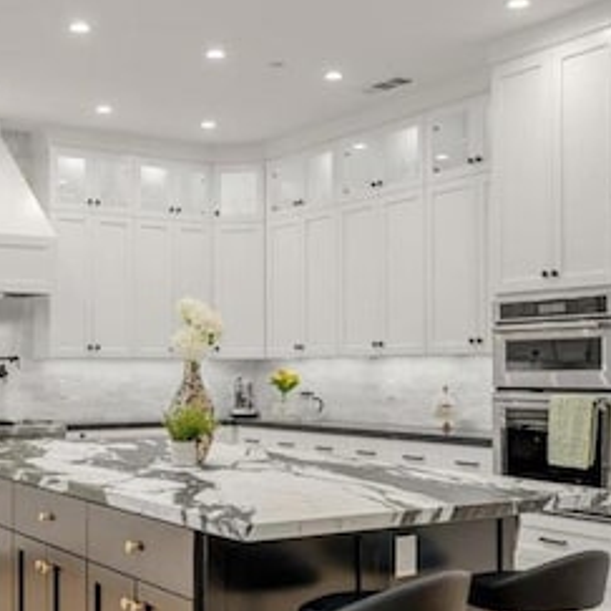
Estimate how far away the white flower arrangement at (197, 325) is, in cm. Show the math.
Opposite edges: (196, 298), (196, 362)
Actual size ~ 23.4 cm
Size in pixels = 362 - 298 = 64 px
Focal length ~ 990 px
Depth = focal length * actual size / size in pixels = 990 * 23.4 / 64 = 362.0 cm
